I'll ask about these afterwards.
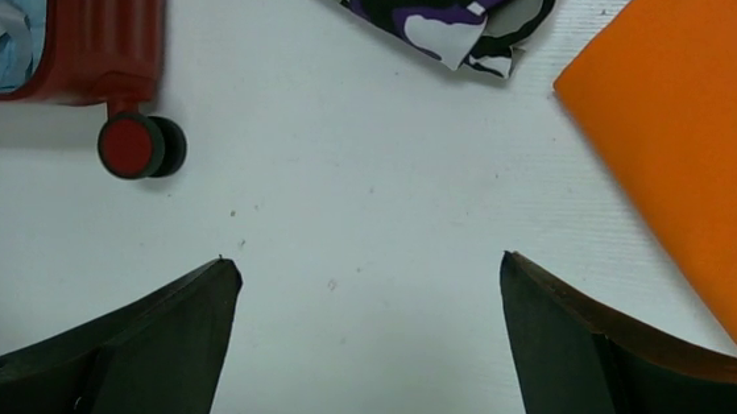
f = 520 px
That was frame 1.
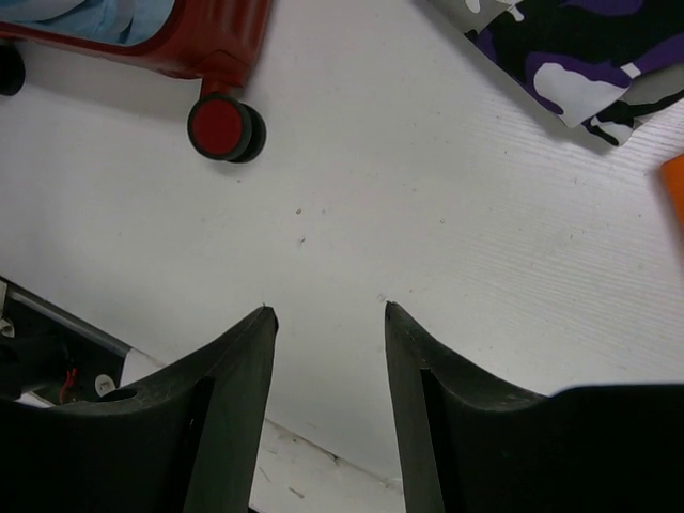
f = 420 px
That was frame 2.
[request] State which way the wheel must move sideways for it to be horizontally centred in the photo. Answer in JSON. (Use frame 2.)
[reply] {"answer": "right"}
